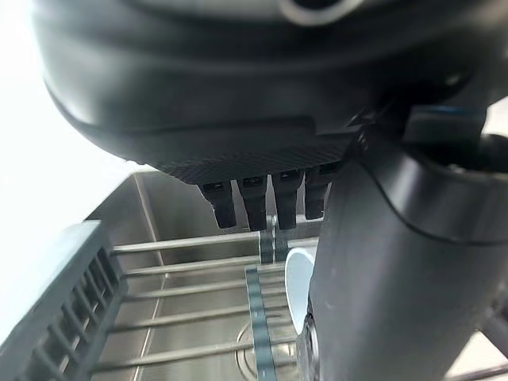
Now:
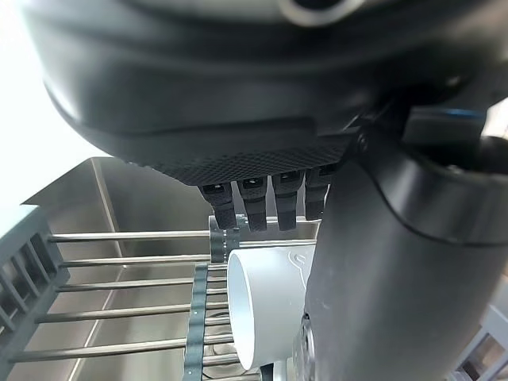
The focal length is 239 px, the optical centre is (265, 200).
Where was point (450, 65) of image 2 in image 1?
on the gripper
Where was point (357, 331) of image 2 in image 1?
on the gripper
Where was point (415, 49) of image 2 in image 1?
on the gripper
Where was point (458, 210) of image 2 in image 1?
on the gripper
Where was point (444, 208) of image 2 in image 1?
on the gripper
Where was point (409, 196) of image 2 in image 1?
on the gripper
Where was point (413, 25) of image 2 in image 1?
on the gripper
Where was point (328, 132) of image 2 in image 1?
on the gripper
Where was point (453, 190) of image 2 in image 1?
on the gripper
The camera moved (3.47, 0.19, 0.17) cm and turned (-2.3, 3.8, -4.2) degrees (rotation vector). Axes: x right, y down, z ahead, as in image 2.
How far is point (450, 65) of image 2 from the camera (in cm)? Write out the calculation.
Match in image 1: it moves with the camera, so can't triangulate
Depth: about 4.8 cm
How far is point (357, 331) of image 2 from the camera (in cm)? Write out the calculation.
Match in image 1: it moves with the camera, so can't triangulate
Depth: about 5.8 cm
